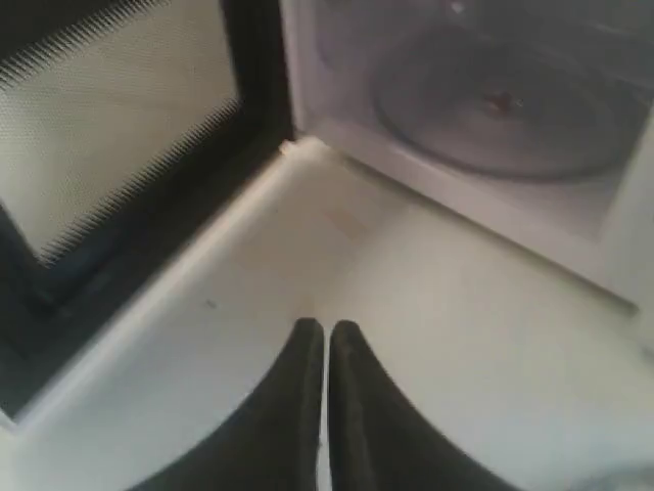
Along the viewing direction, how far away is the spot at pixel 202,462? 0.063 m
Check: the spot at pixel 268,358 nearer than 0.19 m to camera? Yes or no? no
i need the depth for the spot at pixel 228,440 0.069 m
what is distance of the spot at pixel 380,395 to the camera 0.084 m
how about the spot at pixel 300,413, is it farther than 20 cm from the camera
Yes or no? no
